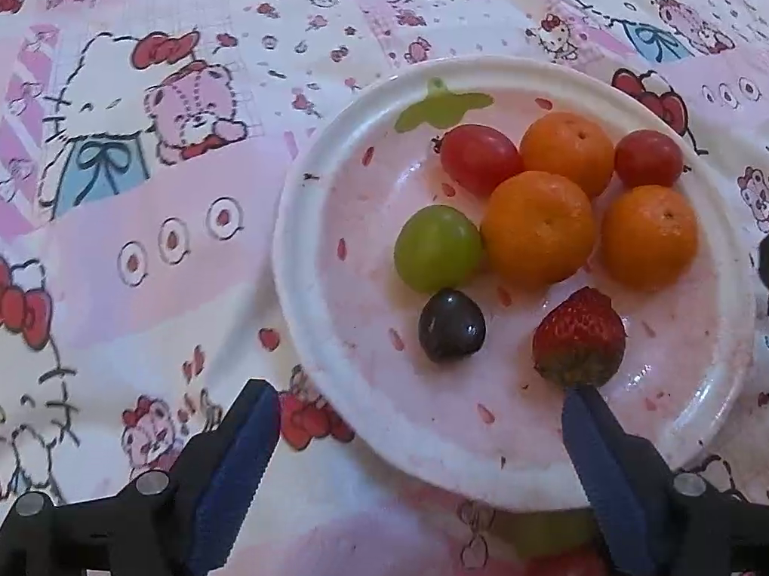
Taking max over x of the image's centre point and the strawberry located at (x=582, y=334), which would be picked, the centre or the object?
(A) the object
(B) the centre
Answer: (A) the object
Suppose a detector swapped the horizontal pixel positions of the strawberry located at (x=582, y=334) and the green grape located at (x=439, y=246), with x growing rightward. Would the x-value it gives the strawberry located at (x=582, y=334) be too large or too small?
(A) too small
(B) too large
Answer: (A) too small
